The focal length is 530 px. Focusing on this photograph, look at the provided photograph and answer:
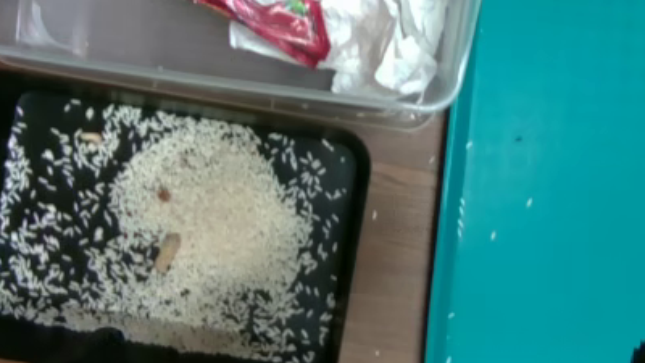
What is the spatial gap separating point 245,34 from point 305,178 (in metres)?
0.107

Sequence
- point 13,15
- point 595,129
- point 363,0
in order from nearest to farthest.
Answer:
point 363,0, point 595,129, point 13,15

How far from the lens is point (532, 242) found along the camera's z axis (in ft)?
1.211

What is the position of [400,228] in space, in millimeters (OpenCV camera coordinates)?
(58, 34, 380)

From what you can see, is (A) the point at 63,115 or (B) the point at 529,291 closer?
(B) the point at 529,291

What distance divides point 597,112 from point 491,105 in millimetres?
79

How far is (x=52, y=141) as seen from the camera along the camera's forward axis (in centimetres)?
39.8

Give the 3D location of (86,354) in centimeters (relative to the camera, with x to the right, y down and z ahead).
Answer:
(-3.7, 2.7, 8.7)

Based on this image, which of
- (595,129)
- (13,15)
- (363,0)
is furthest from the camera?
(13,15)

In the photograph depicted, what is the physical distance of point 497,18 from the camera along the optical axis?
1.202ft

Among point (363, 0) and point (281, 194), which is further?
point (281, 194)

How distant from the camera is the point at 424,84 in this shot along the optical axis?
32.3cm

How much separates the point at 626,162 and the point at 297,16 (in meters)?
0.257

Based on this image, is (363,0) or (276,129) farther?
(276,129)

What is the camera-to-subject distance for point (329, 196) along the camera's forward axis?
382 millimetres

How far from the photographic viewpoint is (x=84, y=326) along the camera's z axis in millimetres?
400

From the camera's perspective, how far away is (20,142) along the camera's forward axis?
1.314 ft

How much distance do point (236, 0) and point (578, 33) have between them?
0.241 m

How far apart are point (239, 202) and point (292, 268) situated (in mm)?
61

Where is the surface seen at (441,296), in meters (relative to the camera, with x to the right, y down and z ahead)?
(0.086, 0.083, 0.374)

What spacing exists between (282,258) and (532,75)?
22.5 cm

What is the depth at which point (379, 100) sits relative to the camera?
317 millimetres

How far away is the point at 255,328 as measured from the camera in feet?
1.277
